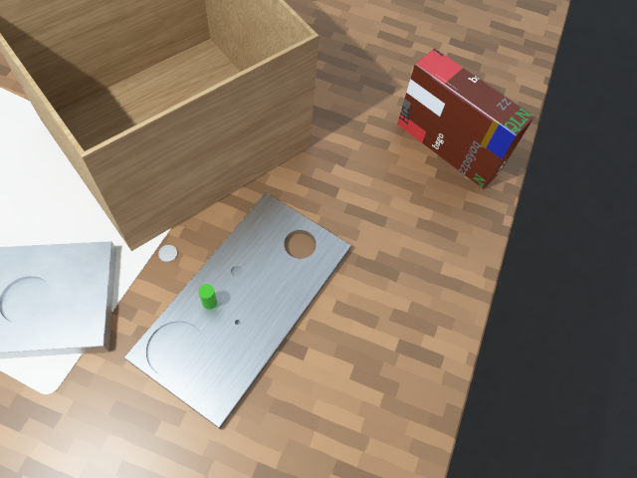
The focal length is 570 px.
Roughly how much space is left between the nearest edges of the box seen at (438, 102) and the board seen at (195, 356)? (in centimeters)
16
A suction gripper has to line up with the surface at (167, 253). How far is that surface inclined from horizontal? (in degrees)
0
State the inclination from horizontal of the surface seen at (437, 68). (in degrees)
0
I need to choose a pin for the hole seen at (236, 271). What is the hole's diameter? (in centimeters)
1
